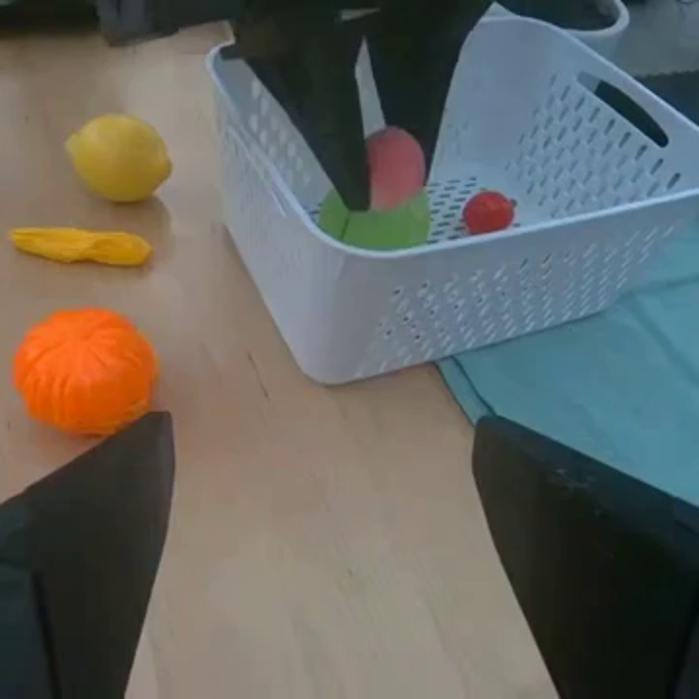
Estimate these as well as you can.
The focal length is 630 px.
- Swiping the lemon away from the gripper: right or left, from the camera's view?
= left
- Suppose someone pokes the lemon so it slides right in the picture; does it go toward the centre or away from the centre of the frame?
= toward the centre
